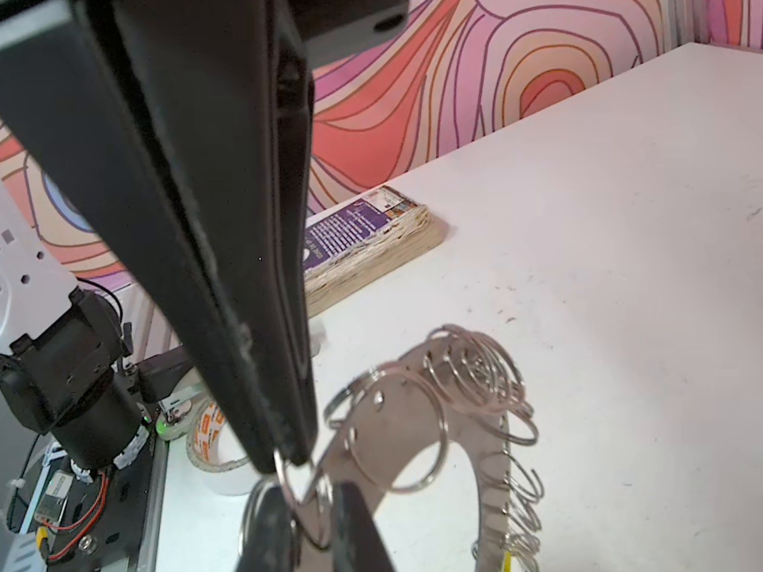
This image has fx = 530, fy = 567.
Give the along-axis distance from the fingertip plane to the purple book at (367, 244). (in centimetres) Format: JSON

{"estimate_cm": 39.6}

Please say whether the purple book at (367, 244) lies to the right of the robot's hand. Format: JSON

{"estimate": true}

